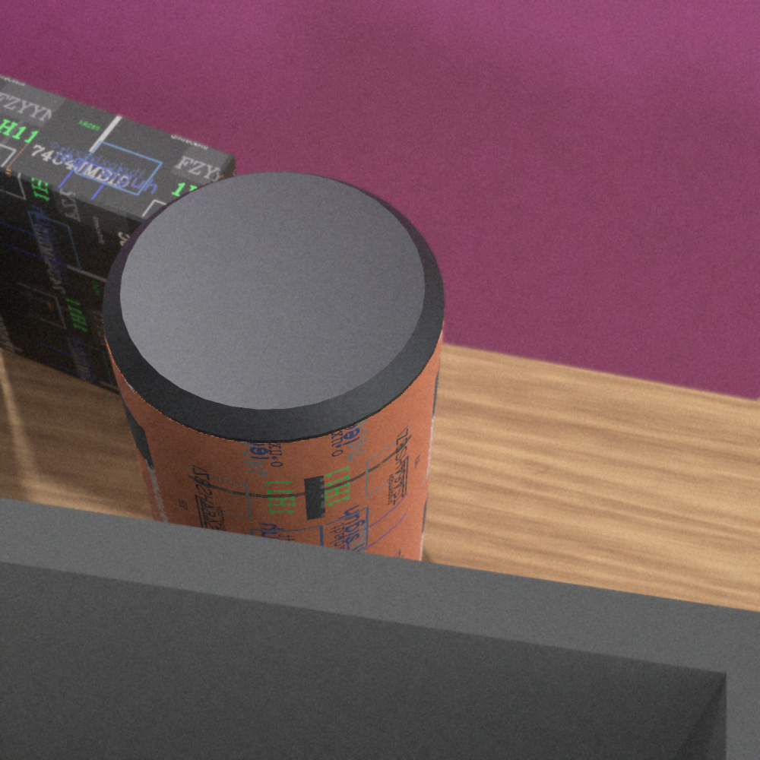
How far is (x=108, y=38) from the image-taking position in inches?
24.86

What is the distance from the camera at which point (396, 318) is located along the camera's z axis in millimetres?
240

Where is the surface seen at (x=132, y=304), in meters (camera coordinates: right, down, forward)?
(-0.047, -0.014, 0.241)

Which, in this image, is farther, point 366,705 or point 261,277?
point 261,277

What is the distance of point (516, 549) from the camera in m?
0.349

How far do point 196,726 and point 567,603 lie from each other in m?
0.070

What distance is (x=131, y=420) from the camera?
10.00 inches

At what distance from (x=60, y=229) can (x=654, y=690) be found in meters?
0.210

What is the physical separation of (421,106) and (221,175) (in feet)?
1.084

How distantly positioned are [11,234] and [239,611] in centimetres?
19.9

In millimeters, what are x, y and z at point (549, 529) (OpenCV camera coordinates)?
(47, 41, 353)

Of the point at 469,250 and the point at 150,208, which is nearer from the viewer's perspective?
the point at 150,208

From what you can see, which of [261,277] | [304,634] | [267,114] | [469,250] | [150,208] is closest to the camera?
[304,634]

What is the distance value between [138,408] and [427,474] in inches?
2.92

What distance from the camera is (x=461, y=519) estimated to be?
354 mm

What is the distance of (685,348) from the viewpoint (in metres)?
0.731

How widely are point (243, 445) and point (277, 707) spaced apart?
0.195ft

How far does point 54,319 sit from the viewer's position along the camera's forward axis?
0.355m

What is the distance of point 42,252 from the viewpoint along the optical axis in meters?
0.330

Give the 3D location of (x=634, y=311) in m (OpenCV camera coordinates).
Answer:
(0.142, -0.038, 0.714)

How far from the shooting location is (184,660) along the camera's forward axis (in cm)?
17.4

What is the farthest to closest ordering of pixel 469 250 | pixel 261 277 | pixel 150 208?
pixel 469 250 > pixel 150 208 > pixel 261 277
